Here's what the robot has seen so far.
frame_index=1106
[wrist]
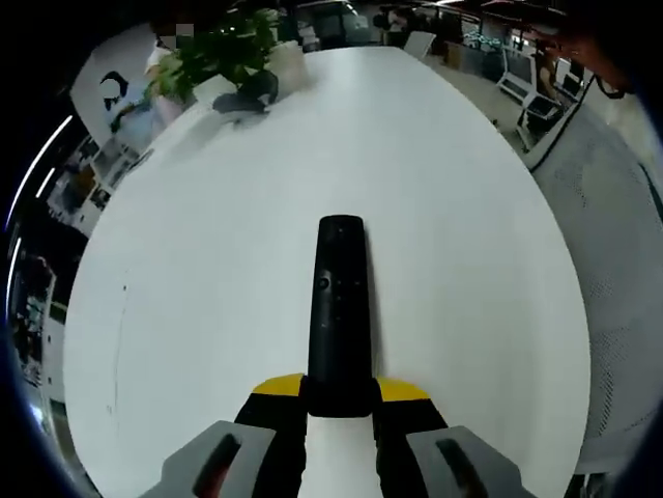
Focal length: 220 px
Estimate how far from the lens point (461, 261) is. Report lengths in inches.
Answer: 6.5 inches.
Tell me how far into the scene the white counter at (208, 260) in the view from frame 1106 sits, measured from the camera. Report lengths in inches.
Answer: 8.0 inches.
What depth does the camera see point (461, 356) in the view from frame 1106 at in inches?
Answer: 5.2 inches.
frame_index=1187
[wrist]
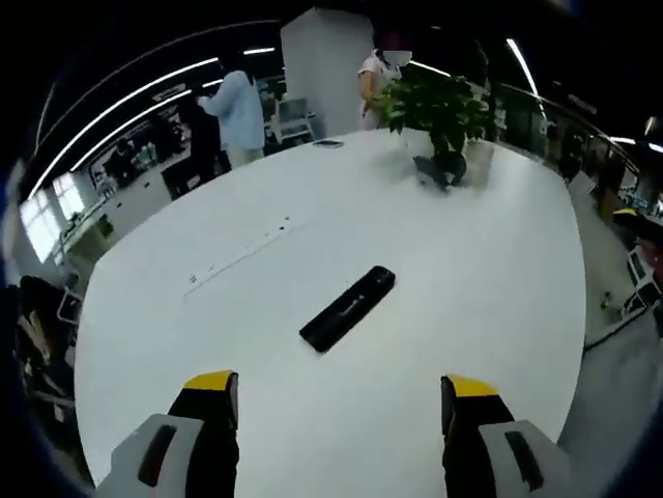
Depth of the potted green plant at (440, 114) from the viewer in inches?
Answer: 17.4 inches.
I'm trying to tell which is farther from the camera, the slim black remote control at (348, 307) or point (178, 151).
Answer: Point (178, 151).
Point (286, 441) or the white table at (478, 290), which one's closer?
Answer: Point (286, 441).
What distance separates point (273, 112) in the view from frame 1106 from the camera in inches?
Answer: 14.1 inches.
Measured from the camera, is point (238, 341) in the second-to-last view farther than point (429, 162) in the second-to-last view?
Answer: No.
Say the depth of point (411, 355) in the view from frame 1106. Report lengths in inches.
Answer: 5.5 inches.
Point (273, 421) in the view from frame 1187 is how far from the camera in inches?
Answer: 7.2 inches.
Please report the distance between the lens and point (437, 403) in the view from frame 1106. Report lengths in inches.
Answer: 4.8 inches.
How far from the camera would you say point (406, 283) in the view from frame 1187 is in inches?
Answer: 12.1 inches.
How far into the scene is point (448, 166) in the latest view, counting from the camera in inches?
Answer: 20.4 inches.
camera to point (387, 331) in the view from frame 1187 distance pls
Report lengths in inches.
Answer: 10.1 inches.
